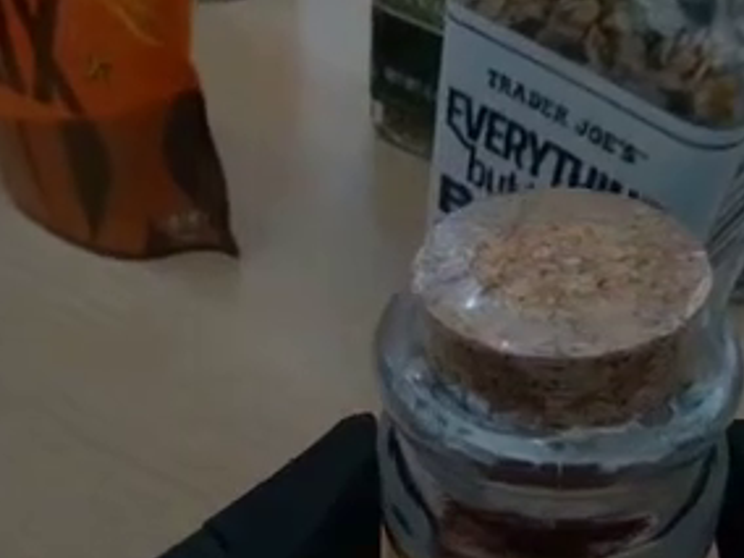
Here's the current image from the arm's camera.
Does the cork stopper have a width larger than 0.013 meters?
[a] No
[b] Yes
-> b
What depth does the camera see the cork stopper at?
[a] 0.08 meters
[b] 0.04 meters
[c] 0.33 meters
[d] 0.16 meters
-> a
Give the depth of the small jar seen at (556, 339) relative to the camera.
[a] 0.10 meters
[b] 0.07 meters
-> b
